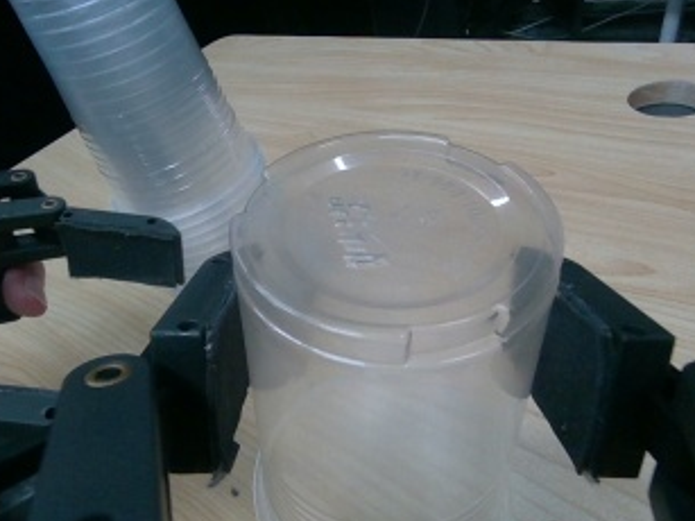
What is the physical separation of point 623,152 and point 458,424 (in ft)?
0.945

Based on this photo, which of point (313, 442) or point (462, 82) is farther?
point (462, 82)

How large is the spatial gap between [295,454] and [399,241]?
0.137ft

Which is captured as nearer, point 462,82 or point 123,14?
point 123,14

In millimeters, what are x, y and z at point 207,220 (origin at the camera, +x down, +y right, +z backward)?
(-17, -59, -205)

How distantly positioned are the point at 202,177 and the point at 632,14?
2.014 meters

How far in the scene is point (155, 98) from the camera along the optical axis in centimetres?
17.7

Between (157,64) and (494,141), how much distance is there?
0.800ft

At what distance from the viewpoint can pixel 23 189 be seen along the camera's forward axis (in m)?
0.170

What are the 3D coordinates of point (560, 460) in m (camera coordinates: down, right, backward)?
(0.076, 0.080, -0.186)

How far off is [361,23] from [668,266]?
5.007ft

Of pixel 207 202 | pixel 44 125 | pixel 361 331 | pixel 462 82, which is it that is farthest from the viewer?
pixel 44 125

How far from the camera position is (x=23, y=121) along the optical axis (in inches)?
39.94

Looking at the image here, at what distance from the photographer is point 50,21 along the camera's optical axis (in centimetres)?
16.2

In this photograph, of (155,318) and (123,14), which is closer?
(123,14)

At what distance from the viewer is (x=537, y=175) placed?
31.0 cm

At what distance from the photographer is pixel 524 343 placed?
7.8 cm

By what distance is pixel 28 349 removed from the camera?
0.296 meters

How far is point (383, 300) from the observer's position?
74 mm

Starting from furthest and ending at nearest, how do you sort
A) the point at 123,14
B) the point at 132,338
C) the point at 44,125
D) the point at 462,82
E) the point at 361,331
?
1. the point at 44,125
2. the point at 462,82
3. the point at 132,338
4. the point at 123,14
5. the point at 361,331

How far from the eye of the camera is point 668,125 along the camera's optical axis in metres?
0.315

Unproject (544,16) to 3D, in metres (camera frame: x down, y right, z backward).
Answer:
(-0.934, 0.755, -1.900)
